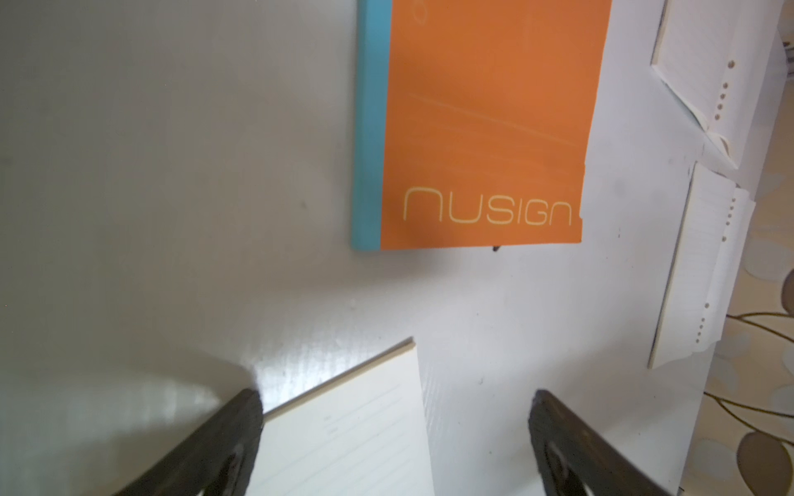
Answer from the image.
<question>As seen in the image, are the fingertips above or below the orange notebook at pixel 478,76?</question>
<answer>below</answer>
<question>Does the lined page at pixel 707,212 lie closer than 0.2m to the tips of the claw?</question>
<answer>no</answer>
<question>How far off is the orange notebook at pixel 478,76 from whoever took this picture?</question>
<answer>approximately 0.121m</answer>
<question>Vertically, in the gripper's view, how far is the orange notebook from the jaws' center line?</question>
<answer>up 0.096m</answer>
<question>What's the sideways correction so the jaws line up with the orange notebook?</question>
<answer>right 0.036m</answer>
